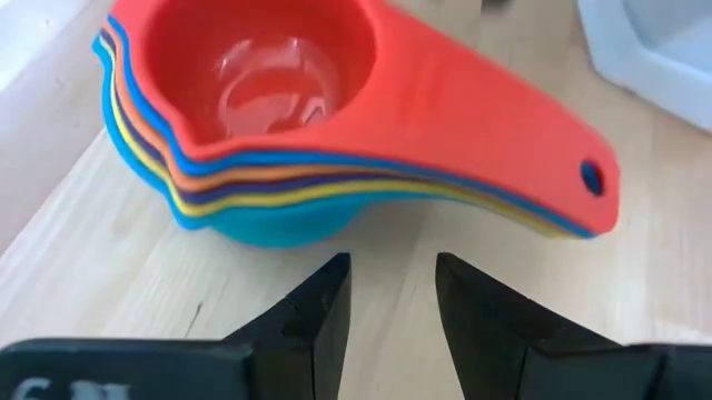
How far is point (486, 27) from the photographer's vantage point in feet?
0.64

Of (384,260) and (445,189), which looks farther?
(384,260)

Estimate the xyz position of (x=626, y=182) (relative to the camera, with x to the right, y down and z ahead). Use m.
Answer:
(0.124, -0.010, 0.165)

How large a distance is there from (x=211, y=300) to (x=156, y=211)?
43 millimetres

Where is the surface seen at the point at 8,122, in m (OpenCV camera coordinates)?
(-0.145, -0.034, 0.148)

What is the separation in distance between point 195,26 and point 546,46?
18.2 centimetres

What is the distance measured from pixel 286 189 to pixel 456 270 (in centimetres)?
4.7

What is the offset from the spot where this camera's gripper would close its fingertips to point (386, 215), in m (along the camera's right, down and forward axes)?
(0.001, -0.015, 0.039)

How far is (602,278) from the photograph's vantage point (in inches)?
5.76

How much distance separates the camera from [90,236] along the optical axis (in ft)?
0.44

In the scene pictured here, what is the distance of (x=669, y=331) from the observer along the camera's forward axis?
140 millimetres

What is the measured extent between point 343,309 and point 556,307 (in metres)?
0.10

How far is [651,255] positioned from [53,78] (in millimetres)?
272

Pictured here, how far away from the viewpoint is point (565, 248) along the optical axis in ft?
0.49

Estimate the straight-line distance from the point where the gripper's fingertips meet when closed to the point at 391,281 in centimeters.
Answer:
3.0

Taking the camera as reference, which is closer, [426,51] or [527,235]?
[426,51]

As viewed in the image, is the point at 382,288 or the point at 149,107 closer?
the point at 149,107

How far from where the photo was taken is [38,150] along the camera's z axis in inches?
5.68

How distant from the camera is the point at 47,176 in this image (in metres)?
0.14

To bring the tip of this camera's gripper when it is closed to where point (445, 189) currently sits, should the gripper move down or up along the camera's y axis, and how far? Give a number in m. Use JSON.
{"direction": "up", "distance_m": 0.023}

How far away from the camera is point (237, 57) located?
0.10 m

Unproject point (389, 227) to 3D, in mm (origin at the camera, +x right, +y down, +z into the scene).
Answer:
(12, 9, 147)

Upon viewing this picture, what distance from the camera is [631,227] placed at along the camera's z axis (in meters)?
0.16

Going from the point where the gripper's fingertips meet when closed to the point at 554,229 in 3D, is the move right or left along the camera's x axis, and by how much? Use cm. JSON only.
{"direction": "right", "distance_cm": 4.1}

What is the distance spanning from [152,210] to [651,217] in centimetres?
21.2

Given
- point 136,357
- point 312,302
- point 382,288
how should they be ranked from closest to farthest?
1. point 136,357
2. point 312,302
3. point 382,288

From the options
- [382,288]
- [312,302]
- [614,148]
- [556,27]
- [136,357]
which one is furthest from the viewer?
[556,27]
